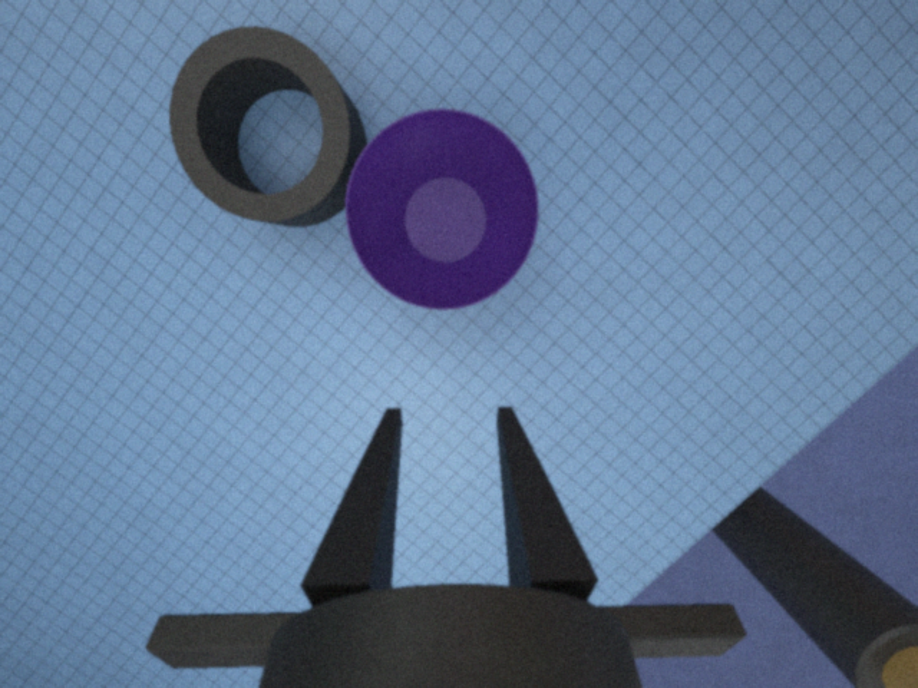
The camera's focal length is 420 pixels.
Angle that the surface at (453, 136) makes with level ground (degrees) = 59°
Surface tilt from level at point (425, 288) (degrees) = 59°
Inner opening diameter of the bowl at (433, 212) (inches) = 4.6 inches
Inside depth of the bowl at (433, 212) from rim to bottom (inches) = 1.8 inches
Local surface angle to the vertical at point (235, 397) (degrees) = 90°
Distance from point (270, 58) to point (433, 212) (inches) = 5.1 inches
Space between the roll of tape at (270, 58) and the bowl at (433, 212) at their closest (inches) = 0.3 inches
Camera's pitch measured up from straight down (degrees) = 11°
